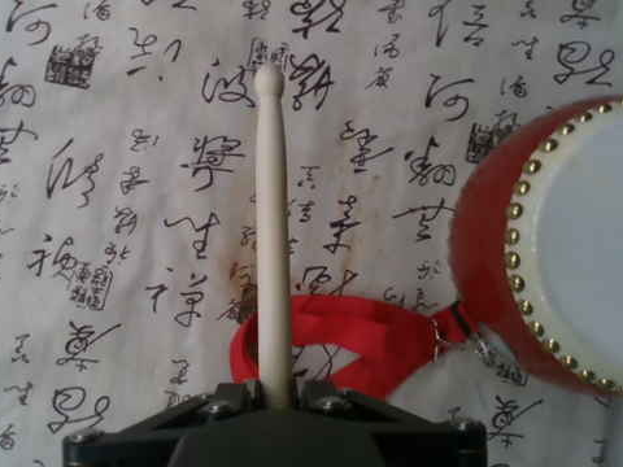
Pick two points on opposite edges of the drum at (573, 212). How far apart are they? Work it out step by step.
Physical size ≈ 16.3 cm
Opposite edges: (573, 104), (573, 389)
Size in the image = 389 − 104 = 285 px
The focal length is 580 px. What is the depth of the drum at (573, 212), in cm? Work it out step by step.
Distance = focal length × physical size ÷ size in the image = 580 × 16.3 ÷ 285 = 33.2 cm
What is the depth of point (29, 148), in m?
0.416
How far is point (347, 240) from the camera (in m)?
0.422
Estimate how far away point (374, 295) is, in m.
0.420
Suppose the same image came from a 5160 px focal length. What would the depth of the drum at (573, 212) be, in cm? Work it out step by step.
Distance = focal length × physical size ÷ size in the image = 5160 × 16.3 ÷ 285 = 295.1 cm
